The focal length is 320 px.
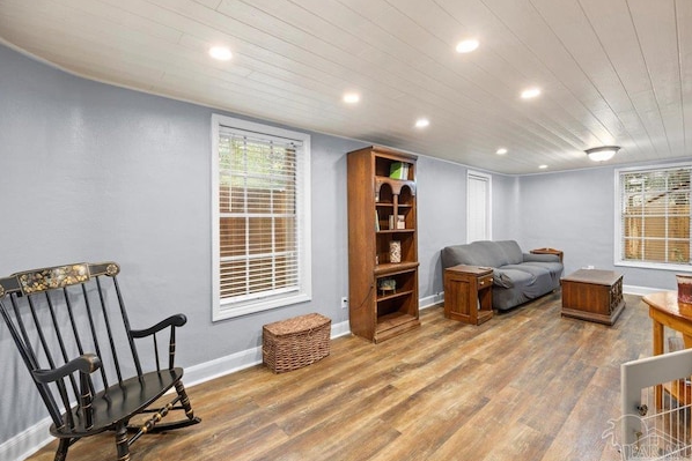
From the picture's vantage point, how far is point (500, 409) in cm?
231

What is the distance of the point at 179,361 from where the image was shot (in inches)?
104

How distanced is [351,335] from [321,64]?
293 cm

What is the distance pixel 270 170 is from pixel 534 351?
3.33 m

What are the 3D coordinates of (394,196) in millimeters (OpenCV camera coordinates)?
(592, -411, 3945)

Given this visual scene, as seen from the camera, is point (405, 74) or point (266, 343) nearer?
point (405, 74)

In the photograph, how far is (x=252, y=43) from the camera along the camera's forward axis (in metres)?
1.83

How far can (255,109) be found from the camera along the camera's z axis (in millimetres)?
2883

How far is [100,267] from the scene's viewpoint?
2.09m

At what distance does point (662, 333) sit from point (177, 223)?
3.77 meters

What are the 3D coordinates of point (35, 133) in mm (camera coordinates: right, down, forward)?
(-1923, -601, 1966)

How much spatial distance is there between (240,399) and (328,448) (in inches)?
35.8

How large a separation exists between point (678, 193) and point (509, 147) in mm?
3546

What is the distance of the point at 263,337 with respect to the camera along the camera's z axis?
121 inches

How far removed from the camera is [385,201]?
4368 millimetres

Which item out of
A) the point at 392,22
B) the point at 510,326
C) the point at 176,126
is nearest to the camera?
the point at 392,22

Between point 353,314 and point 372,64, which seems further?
point 353,314

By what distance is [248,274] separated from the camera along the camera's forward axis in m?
3.15

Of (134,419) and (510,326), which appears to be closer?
(134,419)

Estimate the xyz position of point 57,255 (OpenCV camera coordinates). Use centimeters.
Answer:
(-188, 17, 206)

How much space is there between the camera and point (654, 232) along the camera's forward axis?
5.73 metres

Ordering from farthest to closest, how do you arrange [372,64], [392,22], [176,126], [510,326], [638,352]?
[510,326]
[638,352]
[176,126]
[372,64]
[392,22]

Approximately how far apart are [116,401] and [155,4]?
2.06 metres
